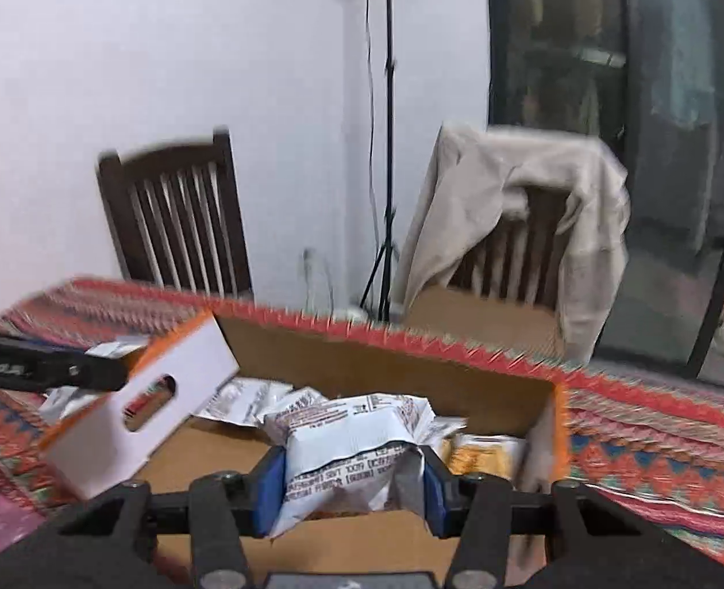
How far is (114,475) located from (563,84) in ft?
6.404

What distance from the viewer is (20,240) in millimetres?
585

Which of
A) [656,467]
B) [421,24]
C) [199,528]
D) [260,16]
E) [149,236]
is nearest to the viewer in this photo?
[199,528]

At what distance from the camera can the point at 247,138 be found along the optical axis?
1165 millimetres

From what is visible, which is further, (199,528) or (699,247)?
(699,247)

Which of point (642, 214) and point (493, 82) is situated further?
point (642, 214)

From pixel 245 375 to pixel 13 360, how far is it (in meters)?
0.289

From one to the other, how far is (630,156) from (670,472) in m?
1.553

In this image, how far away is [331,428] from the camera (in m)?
0.122

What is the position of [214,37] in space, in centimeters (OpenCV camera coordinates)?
(-37.9, -69.9, 93.9)

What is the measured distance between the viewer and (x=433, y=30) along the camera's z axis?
141.3 centimetres

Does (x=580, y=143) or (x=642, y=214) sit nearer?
(x=580, y=143)

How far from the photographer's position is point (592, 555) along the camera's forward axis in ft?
0.170

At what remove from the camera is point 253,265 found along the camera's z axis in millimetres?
1311

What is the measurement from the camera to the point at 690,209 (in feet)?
5.407

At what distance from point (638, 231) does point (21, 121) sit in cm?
224.1

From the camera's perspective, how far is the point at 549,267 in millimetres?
1011

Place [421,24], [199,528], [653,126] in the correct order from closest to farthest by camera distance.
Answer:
[199,528] < [421,24] < [653,126]

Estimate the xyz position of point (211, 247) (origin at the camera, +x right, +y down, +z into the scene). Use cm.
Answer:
(-38.2, -12.9, 104.5)

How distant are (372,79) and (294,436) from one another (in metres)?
1.747

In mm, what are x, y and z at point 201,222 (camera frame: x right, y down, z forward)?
(-395, -187, 1003)

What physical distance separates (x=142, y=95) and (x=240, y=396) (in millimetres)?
783

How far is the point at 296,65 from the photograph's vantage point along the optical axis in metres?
1.316
